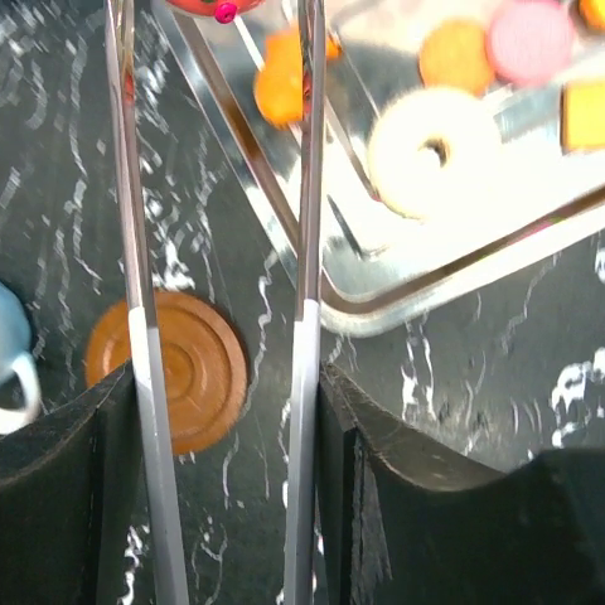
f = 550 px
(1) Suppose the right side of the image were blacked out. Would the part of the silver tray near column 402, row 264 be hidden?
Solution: Yes.
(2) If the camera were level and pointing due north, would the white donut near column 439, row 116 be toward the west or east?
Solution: East.
